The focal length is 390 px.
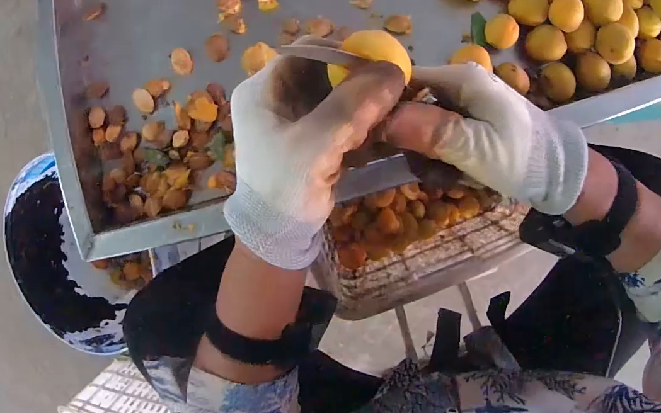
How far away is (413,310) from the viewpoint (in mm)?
777

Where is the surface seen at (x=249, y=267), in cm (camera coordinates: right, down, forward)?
(-5.1, 4.0, 24.2)

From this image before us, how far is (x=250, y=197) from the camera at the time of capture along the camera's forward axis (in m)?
0.200

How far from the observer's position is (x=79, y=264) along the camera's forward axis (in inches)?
24.73

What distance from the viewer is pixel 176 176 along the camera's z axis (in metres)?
0.352

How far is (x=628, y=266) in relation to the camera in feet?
0.735

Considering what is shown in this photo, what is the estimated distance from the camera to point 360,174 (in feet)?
1.089

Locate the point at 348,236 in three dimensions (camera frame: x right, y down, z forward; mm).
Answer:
(34, 54, 707)

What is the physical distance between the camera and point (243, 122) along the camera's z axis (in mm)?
201

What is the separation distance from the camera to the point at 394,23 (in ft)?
1.048

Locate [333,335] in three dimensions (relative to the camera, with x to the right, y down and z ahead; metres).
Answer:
(0.007, 0.312, 0.892)

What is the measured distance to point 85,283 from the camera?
61.7cm

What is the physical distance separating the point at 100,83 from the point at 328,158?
32.3cm
